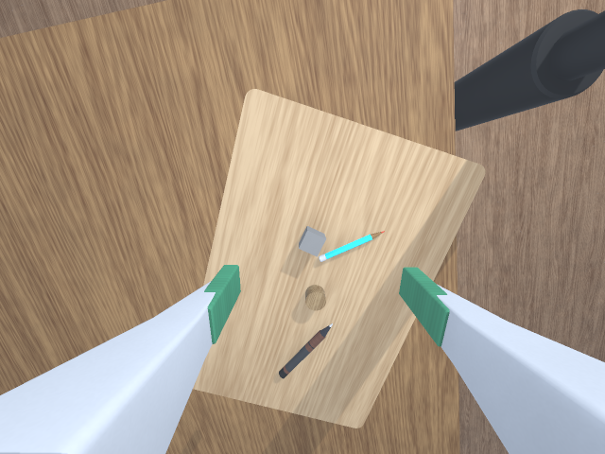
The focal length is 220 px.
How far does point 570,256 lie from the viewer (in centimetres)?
113.4

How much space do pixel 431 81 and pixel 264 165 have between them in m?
0.24

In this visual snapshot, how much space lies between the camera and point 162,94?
0.28 m

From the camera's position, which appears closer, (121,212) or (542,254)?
(121,212)

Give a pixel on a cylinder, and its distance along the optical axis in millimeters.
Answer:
(315,297), 317 millimeters

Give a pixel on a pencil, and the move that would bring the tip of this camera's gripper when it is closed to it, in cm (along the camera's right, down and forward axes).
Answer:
[349,246], offset (5.9, 0.1, 20.2)

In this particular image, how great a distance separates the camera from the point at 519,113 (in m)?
0.98

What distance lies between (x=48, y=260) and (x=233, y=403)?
1.255 ft

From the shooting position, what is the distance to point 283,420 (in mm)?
401

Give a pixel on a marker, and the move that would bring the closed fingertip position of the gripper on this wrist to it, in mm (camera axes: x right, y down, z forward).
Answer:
(304, 352), offset (-5, 176, 239)

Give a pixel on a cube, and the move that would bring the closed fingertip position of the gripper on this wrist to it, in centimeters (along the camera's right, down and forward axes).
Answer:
(312,241), offset (0.4, -0.7, 18.0)

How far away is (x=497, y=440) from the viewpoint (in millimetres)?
1429

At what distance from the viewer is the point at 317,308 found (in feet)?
1.05

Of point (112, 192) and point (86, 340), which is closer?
point (112, 192)

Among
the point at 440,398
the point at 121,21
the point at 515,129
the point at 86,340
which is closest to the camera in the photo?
the point at 121,21

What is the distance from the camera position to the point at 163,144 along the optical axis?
0.955 ft

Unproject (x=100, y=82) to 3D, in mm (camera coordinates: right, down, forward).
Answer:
(-257, -184, 275)

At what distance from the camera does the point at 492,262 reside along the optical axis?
1.14 metres

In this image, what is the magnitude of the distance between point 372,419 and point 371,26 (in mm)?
616

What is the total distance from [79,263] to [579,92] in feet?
2.33

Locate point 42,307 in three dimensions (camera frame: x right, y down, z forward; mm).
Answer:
(-422, 131, 349)
